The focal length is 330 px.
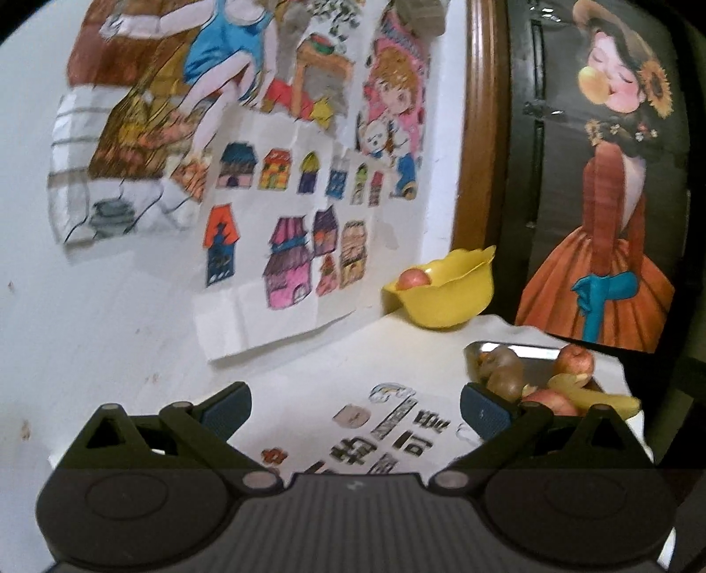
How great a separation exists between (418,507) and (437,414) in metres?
0.320

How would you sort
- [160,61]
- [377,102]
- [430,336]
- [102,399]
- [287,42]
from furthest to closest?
[430,336] > [377,102] > [287,42] > [102,399] > [160,61]

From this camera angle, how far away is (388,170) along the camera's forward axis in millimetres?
537

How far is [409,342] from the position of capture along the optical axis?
53.7 cm

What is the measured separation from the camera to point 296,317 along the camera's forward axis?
0.418m

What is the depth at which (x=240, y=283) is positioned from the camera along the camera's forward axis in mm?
340

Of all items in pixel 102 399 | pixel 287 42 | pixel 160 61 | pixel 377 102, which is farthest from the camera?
pixel 377 102

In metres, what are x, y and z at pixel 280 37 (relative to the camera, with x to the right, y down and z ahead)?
(-0.085, -0.305, 0.272)

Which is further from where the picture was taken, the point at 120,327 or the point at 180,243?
the point at 180,243

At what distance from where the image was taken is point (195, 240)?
28.0 cm

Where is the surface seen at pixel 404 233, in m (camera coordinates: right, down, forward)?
(0.102, -0.149, 0.663)

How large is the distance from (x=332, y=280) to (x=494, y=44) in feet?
2.360

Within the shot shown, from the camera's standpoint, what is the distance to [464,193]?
2.268 ft

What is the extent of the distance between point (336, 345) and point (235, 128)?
33.3 centimetres

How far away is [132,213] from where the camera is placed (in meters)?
0.217

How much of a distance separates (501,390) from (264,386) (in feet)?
0.880

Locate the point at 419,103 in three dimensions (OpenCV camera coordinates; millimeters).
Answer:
(133, -419, 577)

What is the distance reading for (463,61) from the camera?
0.604m

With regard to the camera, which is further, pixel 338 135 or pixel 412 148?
pixel 412 148

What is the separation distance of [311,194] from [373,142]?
0.178 m

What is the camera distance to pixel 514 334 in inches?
24.15

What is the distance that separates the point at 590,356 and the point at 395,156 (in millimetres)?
472

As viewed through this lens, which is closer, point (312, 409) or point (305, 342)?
point (312, 409)
